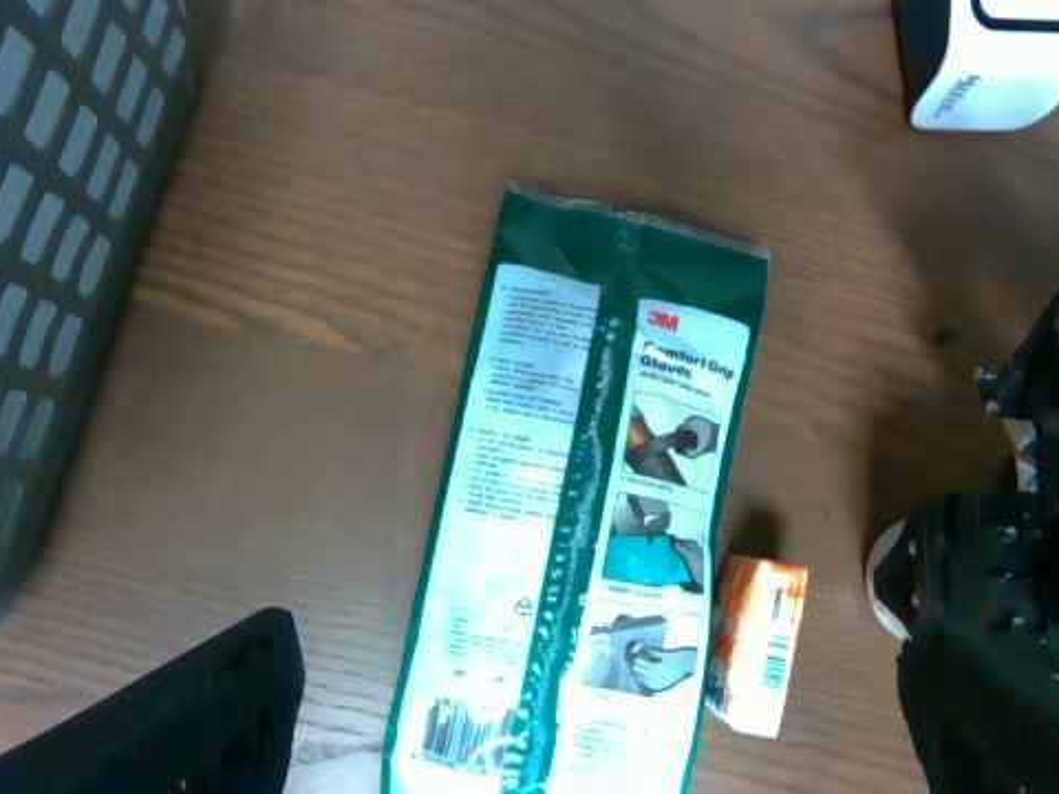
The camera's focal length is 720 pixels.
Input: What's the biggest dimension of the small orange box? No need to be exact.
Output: roughly 7 centimetres
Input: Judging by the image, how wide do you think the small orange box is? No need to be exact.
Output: roughly 3 centimetres
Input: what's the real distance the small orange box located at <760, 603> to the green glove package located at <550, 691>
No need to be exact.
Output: roughly 10 centimetres
